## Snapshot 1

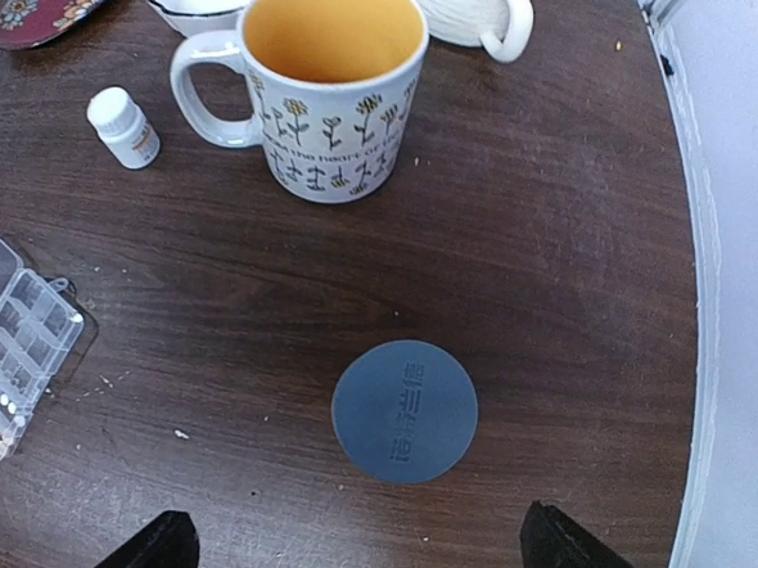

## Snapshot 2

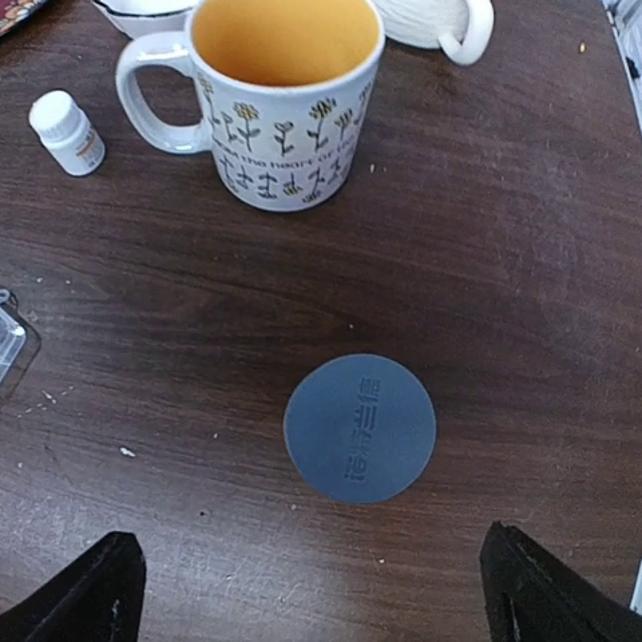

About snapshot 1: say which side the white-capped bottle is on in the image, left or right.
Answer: left
